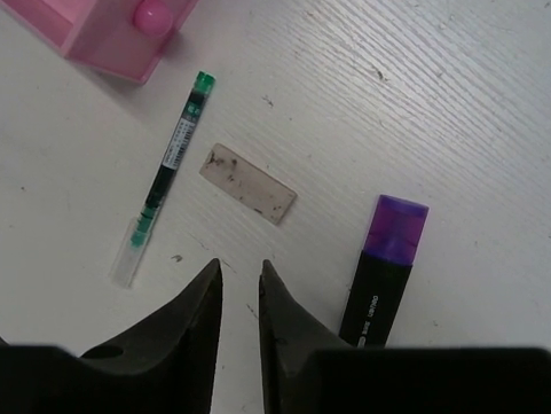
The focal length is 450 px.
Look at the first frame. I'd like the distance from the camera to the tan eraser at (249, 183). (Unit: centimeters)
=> 25.3 centimeters
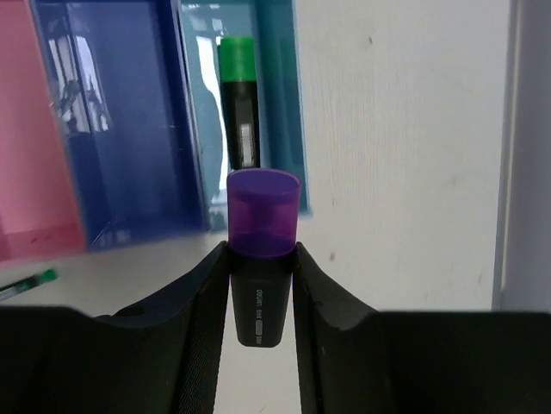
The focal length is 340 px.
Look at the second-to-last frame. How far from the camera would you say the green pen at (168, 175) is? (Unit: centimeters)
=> 26.6 centimeters
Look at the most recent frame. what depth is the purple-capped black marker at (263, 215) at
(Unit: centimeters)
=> 12.0 centimeters
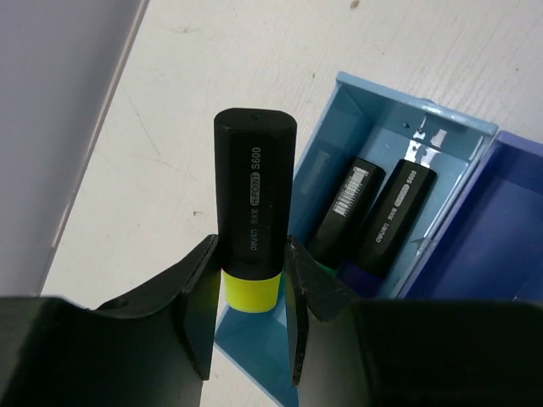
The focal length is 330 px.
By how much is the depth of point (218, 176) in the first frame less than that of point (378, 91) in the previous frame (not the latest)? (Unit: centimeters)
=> 6.3 centimeters
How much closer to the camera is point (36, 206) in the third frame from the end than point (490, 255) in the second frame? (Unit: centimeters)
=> 10.6 centimeters
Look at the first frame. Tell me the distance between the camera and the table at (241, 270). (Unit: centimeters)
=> 26.9 centimeters
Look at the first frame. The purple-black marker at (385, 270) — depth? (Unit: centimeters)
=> 23.7 centimeters
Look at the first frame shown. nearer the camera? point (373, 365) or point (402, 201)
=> point (373, 365)
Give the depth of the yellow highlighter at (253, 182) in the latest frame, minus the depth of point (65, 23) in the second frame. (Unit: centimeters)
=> -12.6 centimeters
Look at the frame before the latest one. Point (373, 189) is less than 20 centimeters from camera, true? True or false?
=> false
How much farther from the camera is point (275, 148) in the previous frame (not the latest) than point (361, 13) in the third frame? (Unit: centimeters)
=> 5.1 centimeters
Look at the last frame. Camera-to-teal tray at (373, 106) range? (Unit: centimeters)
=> 17.7 centimeters
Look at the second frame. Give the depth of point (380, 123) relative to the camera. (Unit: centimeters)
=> 32.6 centimeters
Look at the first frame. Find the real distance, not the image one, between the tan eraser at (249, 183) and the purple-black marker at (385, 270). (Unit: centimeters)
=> 8.8 centimeters
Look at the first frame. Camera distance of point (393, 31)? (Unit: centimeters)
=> 24.0 centimeters
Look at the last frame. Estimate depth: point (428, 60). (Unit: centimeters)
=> 21.1 centimeters
